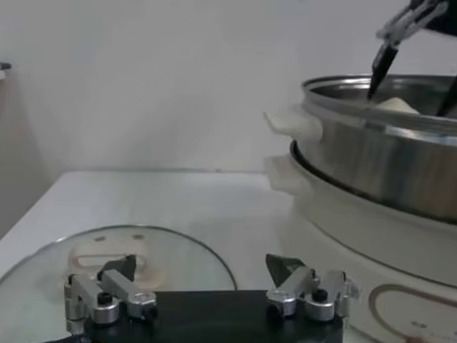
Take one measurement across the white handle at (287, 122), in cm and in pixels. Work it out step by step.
Actual size ≈ 4.9 cm
Opposite edges: (267, 122), (320, 122)
Size in pixels = 320 − 267 = 53 px
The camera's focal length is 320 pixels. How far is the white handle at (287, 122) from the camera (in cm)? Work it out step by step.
Distance = focal length × actual size ÷ size in pixels = 320 × 4.9 ÷ 53 = 29.6 cm
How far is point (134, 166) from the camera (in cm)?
68.4
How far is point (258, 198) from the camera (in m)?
0.578
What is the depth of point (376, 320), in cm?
29.2
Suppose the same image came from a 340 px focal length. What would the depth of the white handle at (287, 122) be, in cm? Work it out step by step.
Distance = focal length × actual size ÷ size in pixels = 340 × 4.9 ÷ 53 = 31.4 cm
